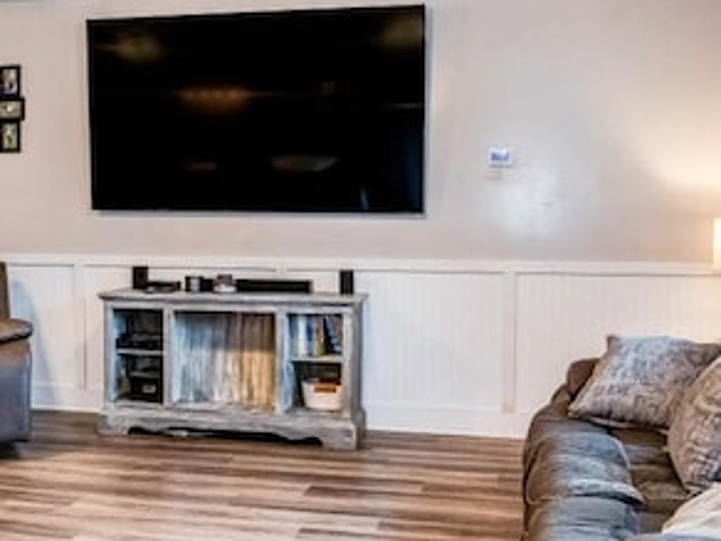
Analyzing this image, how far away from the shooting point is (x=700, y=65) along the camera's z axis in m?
4.85

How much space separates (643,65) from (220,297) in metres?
2.34

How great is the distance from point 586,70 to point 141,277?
8.25ft

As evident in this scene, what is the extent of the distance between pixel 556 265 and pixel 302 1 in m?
1.90

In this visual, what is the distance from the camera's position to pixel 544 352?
5.05 meters

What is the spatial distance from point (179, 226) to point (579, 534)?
3.62 m

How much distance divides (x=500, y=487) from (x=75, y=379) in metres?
2.57

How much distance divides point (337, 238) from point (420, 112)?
793 mm

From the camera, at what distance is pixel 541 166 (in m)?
5.01

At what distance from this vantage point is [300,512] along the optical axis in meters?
3.75

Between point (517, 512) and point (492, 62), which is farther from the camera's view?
point (492, 62)

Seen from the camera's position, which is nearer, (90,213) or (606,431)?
(606,431)

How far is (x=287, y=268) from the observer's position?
521cm

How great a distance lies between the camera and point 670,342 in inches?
140

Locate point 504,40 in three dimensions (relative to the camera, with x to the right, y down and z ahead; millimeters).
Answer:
(714, -1156, 4987)

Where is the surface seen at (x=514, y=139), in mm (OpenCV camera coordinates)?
(764, -662, 5017)

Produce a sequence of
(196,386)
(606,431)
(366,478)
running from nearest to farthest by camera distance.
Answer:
(606,431)
(366,478)
(196,386)

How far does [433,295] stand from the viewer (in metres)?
5.11

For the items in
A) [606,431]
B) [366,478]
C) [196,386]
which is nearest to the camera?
[606,431]

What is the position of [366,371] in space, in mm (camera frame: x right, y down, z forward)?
(22, 529, 5187)

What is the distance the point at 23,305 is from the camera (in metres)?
5.51

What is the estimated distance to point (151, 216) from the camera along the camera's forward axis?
537cm

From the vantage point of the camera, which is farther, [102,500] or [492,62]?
[492,62]
